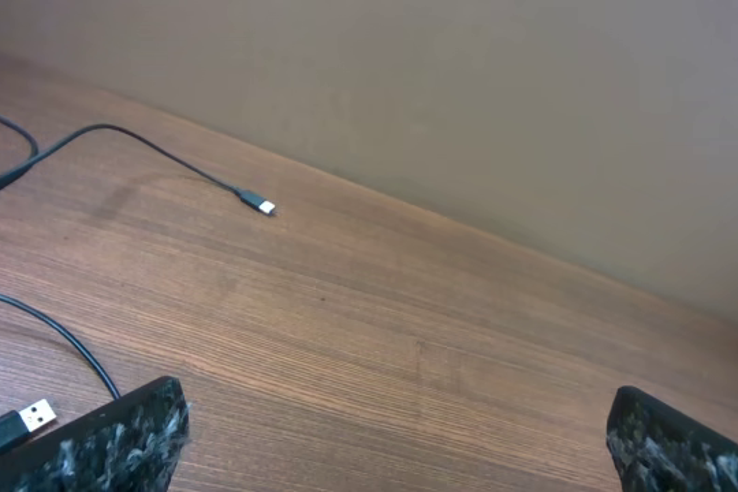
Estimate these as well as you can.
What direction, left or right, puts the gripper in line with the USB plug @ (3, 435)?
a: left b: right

a

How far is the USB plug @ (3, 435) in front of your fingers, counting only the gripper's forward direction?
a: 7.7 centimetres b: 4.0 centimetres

a

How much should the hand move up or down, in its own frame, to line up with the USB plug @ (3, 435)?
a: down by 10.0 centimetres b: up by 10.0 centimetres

a

